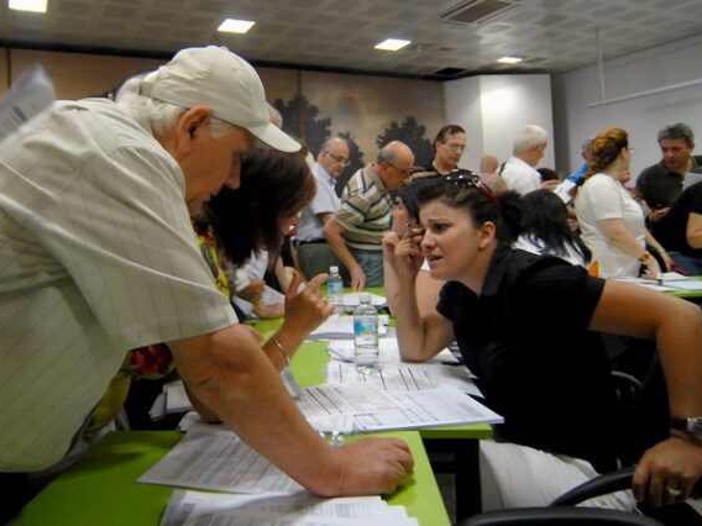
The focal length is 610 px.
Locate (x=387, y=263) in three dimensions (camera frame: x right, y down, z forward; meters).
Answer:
(0.15, 0.00, 2.53)

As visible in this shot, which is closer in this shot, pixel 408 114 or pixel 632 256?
pixel 632 256

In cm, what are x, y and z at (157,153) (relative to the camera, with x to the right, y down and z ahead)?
(-25, -14, 79)

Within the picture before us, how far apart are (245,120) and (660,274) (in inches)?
115

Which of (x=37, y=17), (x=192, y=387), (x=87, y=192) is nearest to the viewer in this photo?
(x=87, y=192)

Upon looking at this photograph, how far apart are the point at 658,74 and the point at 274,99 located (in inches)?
196

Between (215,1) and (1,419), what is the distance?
541 centimetres

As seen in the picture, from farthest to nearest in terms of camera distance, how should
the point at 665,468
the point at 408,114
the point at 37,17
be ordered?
the point at 408,114 > the point at 37,17 > the point at 665,468

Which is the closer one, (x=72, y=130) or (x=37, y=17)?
(x=72, y=130)

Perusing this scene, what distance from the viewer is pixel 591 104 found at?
847cm

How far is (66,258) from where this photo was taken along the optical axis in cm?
73

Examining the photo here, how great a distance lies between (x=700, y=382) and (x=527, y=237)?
1.31 m

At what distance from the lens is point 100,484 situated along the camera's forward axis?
101cm

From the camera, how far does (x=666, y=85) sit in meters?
7.80

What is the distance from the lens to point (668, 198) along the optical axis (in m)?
4.98

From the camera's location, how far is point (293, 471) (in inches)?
35.3

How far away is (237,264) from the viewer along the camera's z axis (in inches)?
77.9

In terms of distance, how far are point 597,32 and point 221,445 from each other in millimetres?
7384

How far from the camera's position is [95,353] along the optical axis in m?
0.79

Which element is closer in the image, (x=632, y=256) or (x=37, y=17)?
(x=632, y=256)

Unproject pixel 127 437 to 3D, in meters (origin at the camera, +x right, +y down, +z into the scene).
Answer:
(-0.44, 0.35, 1.22)

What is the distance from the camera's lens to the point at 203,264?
0.82 meters

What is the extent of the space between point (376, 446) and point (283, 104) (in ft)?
23.9
